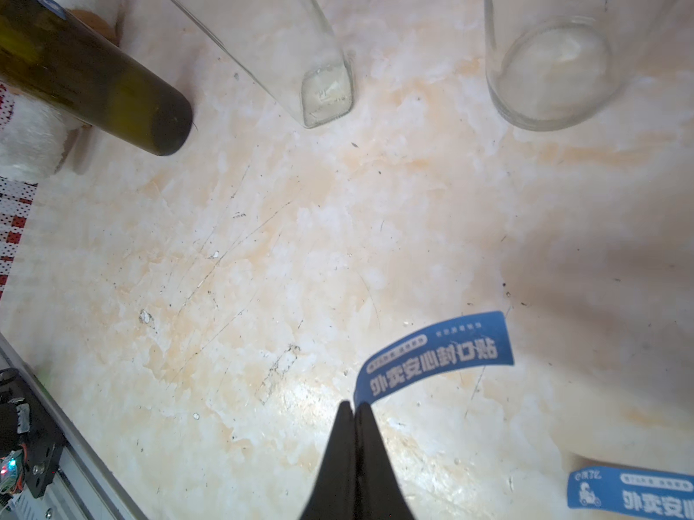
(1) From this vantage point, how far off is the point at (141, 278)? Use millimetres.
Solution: 345mm.
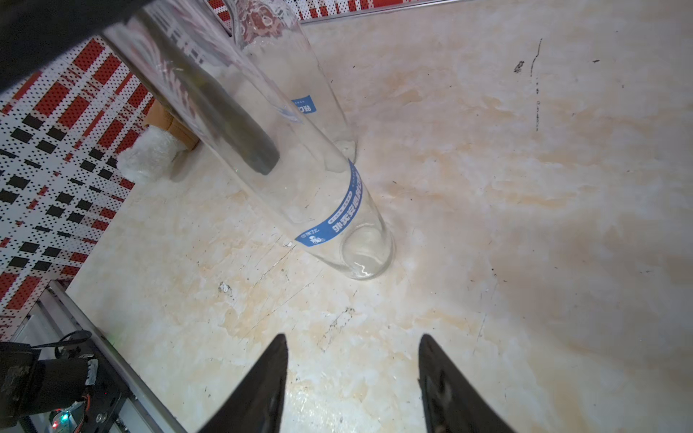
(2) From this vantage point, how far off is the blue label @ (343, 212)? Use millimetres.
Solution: 180mm.
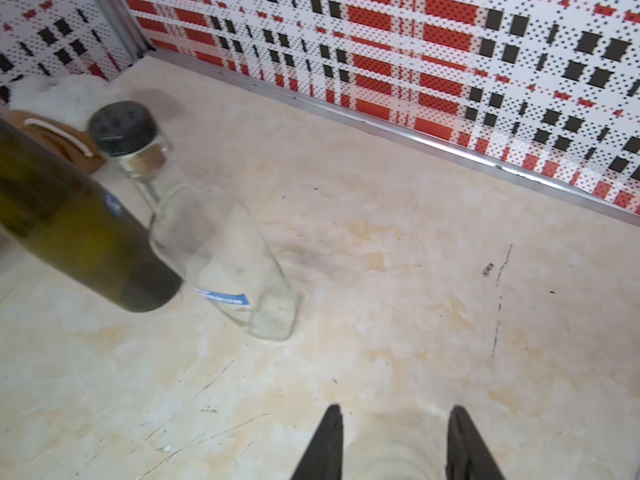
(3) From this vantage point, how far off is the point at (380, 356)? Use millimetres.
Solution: 365mm.
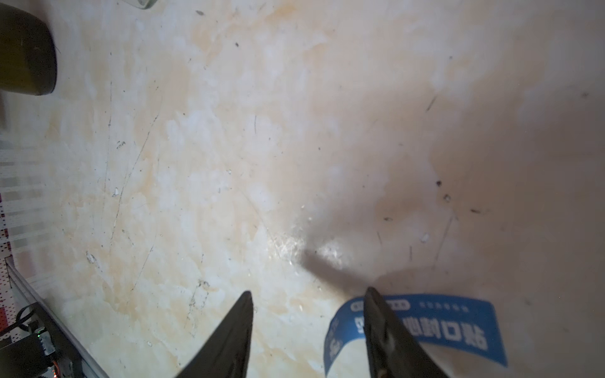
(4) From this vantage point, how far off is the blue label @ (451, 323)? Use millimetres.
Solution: 84mm.
